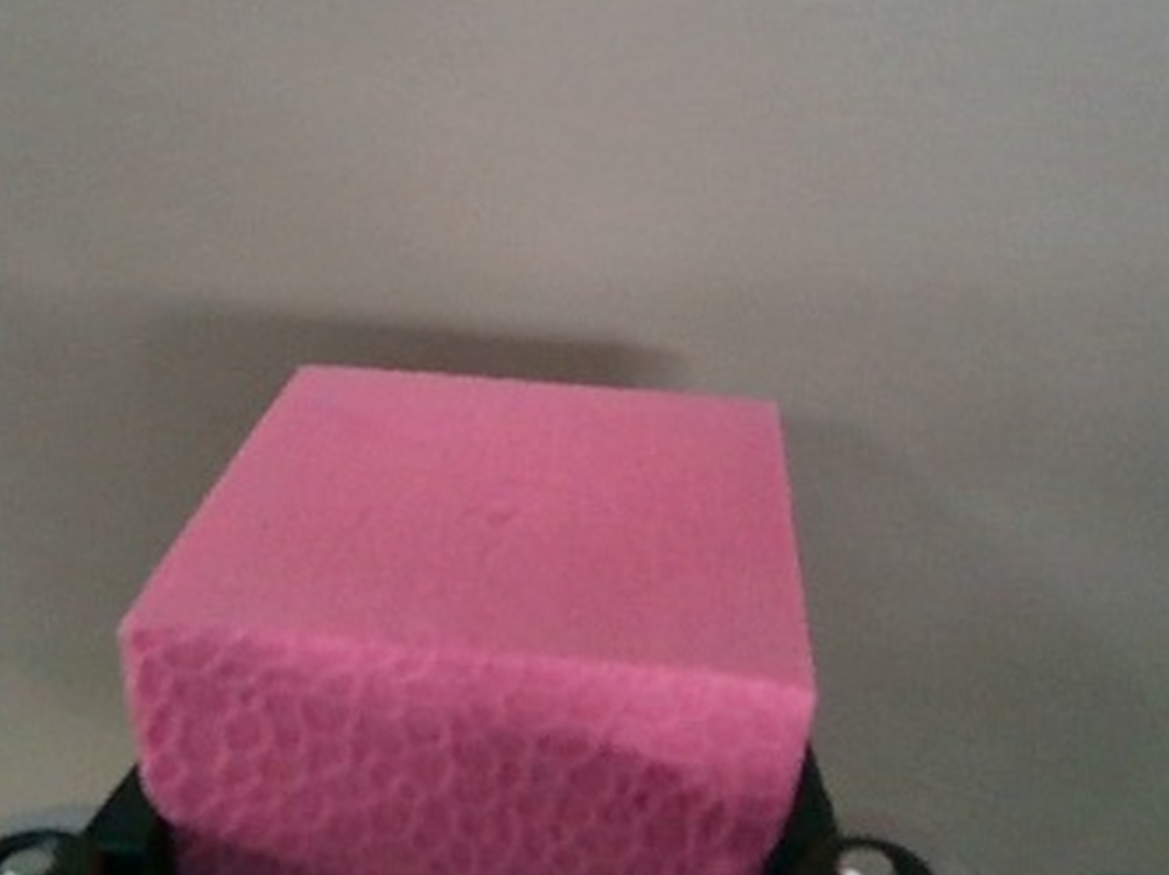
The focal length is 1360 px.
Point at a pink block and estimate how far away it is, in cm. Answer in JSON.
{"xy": [470, 677], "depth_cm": 11.6}
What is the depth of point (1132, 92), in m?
0.174
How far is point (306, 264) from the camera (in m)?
0.186
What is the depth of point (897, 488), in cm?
19.1
